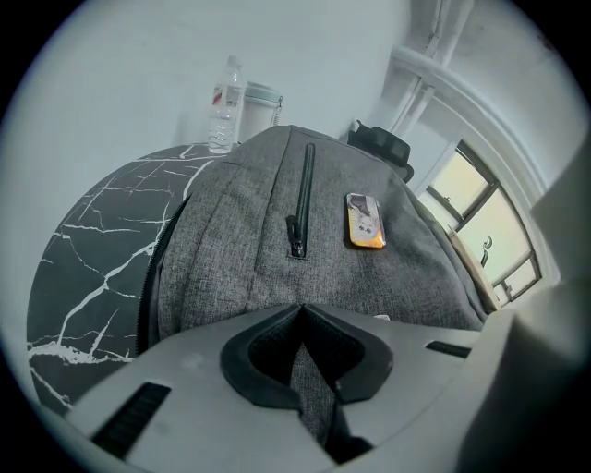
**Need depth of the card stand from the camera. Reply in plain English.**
I can't tell, because I don't see any card stand.

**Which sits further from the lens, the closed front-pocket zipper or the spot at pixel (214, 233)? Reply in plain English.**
The closed front-pocket zipper.

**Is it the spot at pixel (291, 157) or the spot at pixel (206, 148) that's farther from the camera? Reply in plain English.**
The spot at pixel (206, 148) lies farther out.

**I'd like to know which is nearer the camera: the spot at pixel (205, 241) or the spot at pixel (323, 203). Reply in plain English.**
The closer one is the spot at pixel (205, 241).

